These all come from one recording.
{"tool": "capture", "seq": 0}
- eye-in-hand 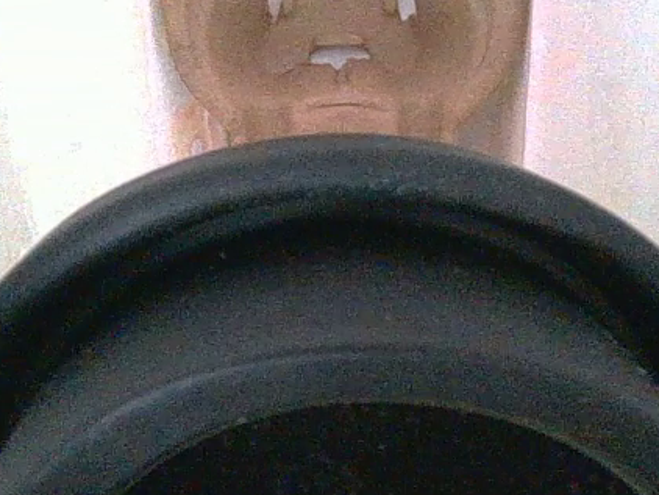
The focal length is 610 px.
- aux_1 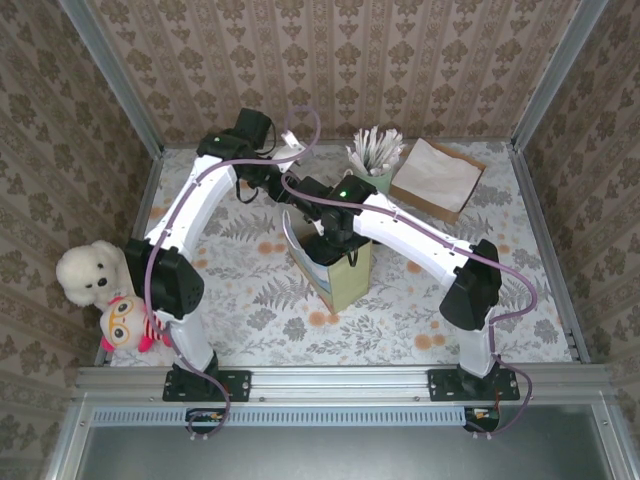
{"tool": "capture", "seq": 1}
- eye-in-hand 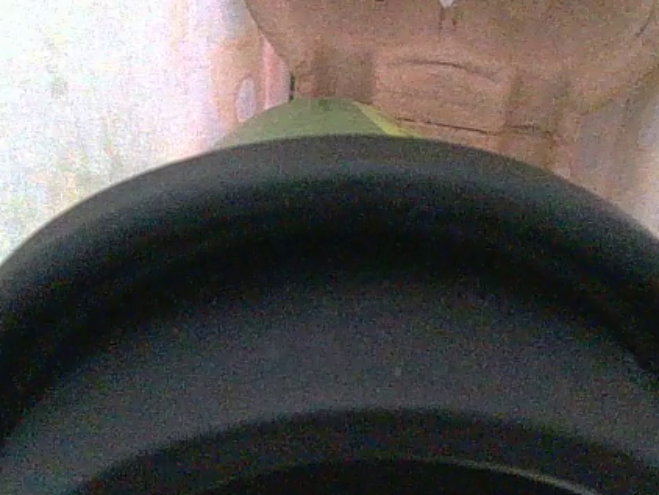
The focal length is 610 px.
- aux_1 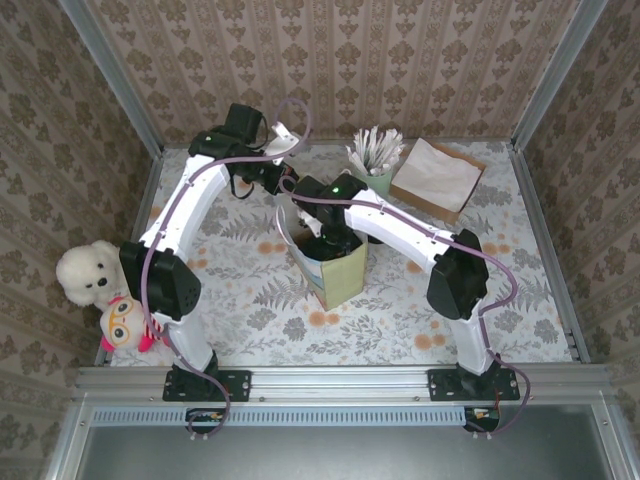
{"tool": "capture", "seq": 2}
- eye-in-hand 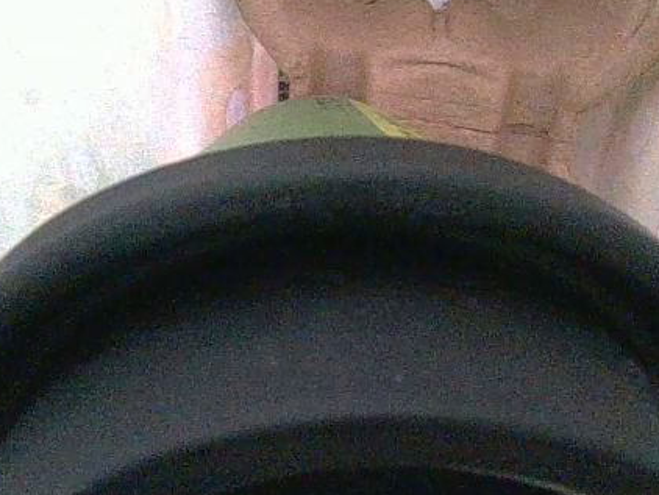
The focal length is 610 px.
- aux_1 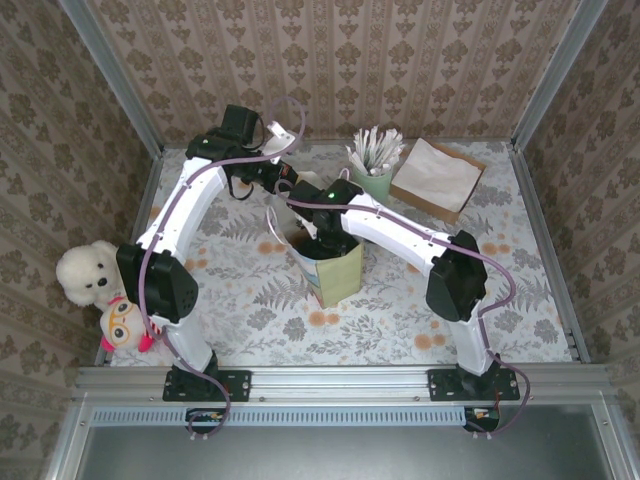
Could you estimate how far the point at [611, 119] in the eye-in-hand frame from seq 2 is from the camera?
18.2 centimetres
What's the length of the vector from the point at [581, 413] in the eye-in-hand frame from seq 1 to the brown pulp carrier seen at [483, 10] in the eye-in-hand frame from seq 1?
15.0 centimetres
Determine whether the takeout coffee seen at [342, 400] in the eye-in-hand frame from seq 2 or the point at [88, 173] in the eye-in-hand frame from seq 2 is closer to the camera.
The takeout coffee seen at [342, 400] in the eye-in-hand frame from seq 2
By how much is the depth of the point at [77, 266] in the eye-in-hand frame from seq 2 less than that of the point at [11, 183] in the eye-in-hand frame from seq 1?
16.8 centimetres
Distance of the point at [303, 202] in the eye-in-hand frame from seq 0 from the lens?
5.5 centimetres
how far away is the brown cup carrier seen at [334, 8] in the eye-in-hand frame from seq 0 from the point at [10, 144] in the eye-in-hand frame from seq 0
15.1 centimetres
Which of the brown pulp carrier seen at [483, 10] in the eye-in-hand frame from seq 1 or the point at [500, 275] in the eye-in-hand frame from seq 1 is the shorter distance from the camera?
The point at [500, 275] in the eye-in-hand frame from seq 1
